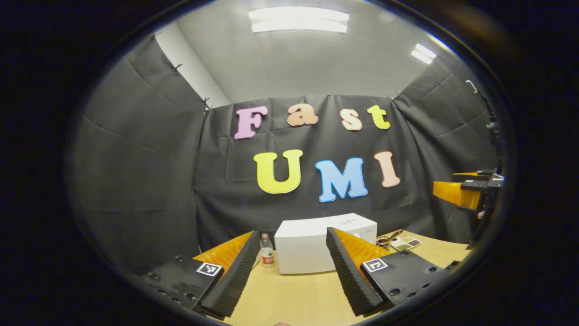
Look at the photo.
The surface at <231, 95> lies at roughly 257.2 cm from the camera.
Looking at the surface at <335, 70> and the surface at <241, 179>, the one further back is the surface at <335, 70>.
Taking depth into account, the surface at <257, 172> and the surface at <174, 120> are 82.5 cm apart.
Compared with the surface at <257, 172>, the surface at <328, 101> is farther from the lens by 22.2 cm.
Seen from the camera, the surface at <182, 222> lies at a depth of 70.5 cm.
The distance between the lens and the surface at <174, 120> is 80.2 cm.
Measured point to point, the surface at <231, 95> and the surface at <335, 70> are 216.3 cm apart.
